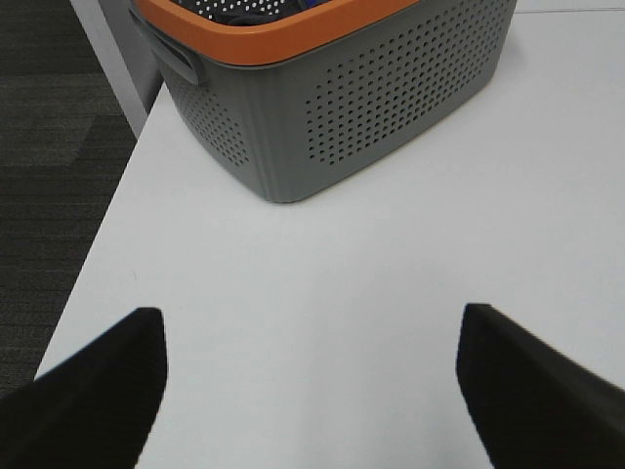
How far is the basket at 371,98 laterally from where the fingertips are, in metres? right by 0.058 m
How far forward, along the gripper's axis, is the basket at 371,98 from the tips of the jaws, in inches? approx. 12.8 in
